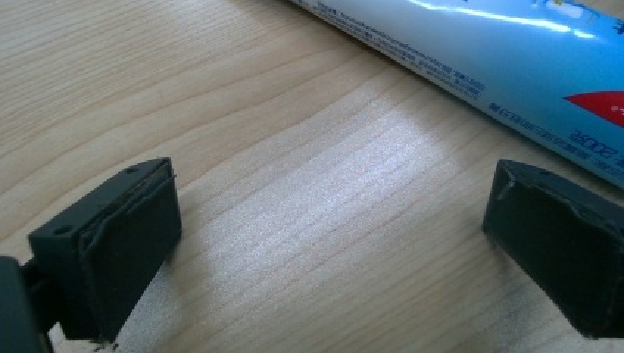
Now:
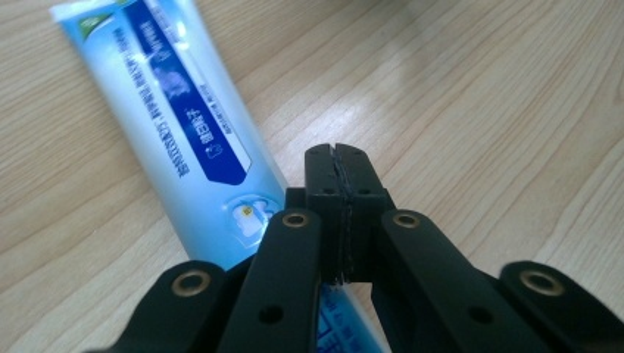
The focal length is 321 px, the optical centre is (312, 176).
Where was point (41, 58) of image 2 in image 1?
out of view
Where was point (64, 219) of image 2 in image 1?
[257, 77]
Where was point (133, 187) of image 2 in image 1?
[324, 61]
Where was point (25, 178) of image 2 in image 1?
[226, 38]
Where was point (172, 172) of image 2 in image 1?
moved
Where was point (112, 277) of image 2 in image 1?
[300, 135]
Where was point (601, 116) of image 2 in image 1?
out of view
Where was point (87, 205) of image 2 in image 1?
[280, 69]
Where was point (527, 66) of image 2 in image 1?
out of view
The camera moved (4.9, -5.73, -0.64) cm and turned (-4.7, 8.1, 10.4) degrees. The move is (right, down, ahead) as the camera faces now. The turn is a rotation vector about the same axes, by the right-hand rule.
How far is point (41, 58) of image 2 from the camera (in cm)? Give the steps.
Match in image 1: out of view, so can't triangulate
Depth ≈ 14.0 cm
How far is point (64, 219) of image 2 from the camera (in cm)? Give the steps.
Match in image 1: (257, 77)
Lens distortion: small
Corrected for the turn = (257, 77) rotated by (4.7, -8.1, -10.4) degrees = (186, 60)
Shift in y = 60 - 219 = -159 px
Pixels from centre = 60 - 176 = -116 px
Depth = (focal length × move down - pixels from centre × move ahead) / shift = (321 × (-5.73) - (-116) × (-0.64)) / (-159) = (-1839.33 - 74.24) / (-159) = -1913.57 / (-159) = 12.0 cm
